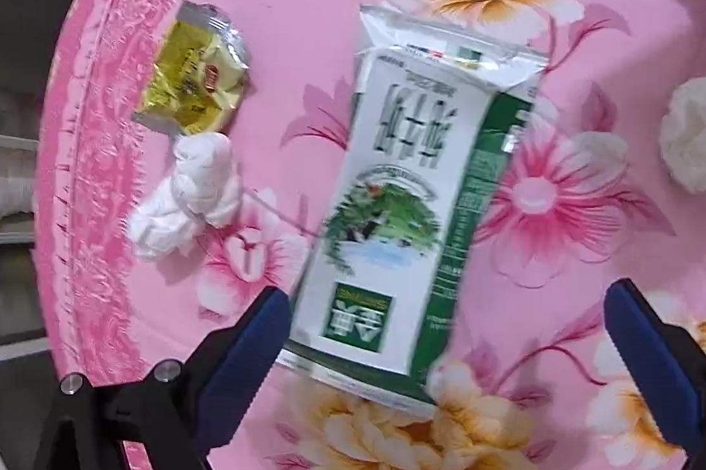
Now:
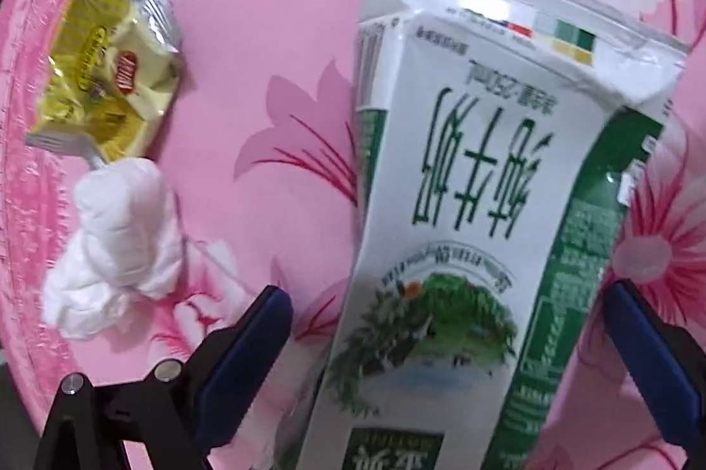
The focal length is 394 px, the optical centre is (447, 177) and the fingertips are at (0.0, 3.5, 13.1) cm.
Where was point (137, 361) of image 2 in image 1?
[185, 292]
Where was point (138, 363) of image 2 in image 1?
[186, 295]
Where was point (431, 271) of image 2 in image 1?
[386, 181]
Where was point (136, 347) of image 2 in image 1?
[188, 277]
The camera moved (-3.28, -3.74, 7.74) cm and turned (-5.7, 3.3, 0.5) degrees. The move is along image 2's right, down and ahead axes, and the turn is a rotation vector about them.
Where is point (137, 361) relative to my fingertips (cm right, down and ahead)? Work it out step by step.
Same point in image 1: (185, 292)
Lens distortion: too large to triangulate
Depth by eye: about 13.6 cm
Right of the camera: about -15.7 cm
Down from the camera: about 9.3 cm
From the fingertips = (right, down, depth) - fingertips = (-15.7, 9.3, 13.6) - (0.0, 3.5, 13.1) = (-15.7, 5.8, 0.5) cm
Between the fingers? no
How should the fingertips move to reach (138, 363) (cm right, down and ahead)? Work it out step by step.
Same point in image 1: (186, 295)
Lens distortion: too large to triangulate
Depth by eye: about 13.6 cm
Right of the camera: about -15.6 cm
Down from the camera: about 9.4 cm
From the fingertips = (right, down, depth) - fingertips = (-15.6, 9.4, 13.6) - (0.0, 3.5, 13.1) = (-15.6, 5.9, 0.5) cm
Between the fingers? no
